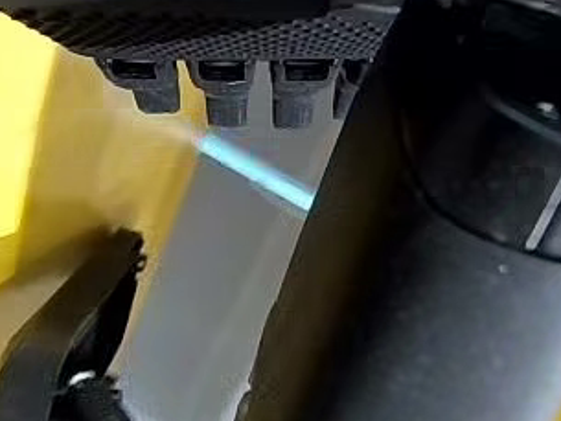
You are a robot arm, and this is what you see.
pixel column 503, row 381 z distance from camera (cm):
6.5
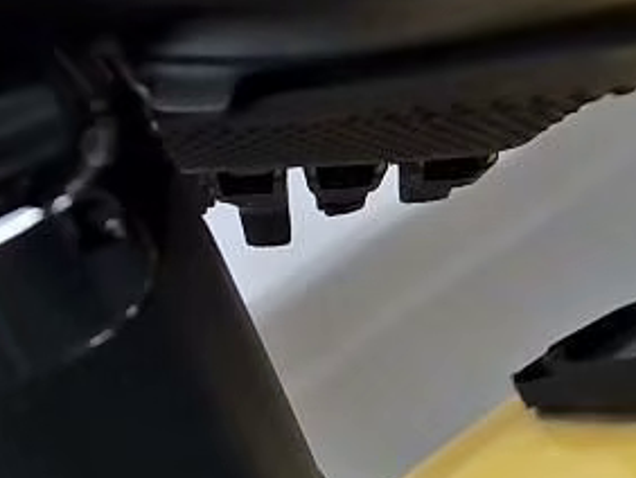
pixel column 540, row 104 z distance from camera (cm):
7.1
